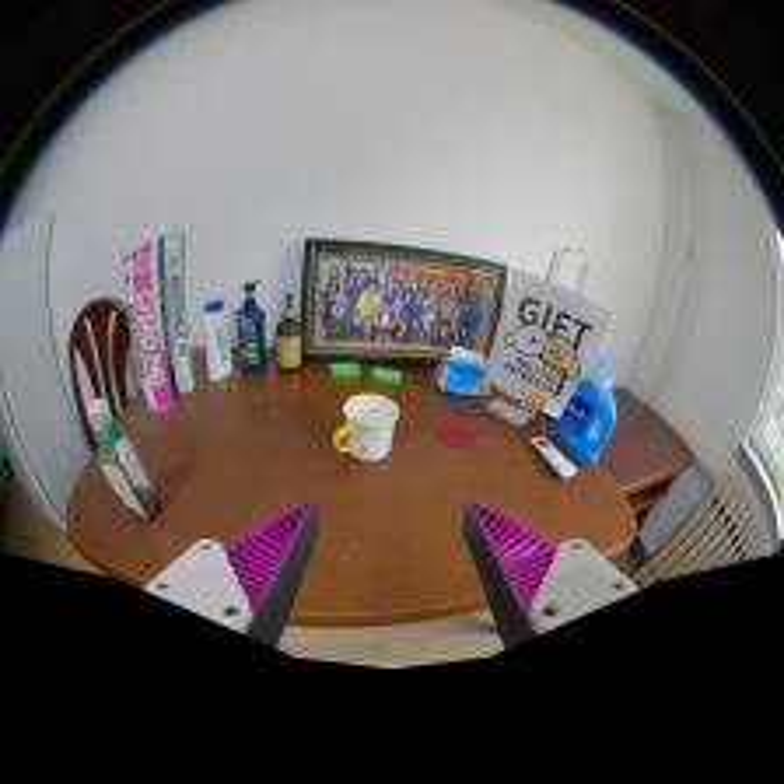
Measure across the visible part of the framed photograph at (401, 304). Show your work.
Actual size ≈ 32.3 cm
Endpoints: (398, 359), (406, 247)
Size in pixels = √((406 - 398)² + (359 - 247)²) = 112 px
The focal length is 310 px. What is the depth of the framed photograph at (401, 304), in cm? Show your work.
Distance from the camera = focal length × actual size / size in pixels = 310 × 32.3 / 112 = 89.4 cm
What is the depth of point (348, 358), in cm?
86.5
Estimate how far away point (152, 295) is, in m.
0.445
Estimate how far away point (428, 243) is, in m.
0.820
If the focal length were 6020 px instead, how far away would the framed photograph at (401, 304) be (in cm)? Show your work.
Distance from the camera = focal length × actual size / size in pixels = 6020 × 32.3 / 112 = 1736.1 cm
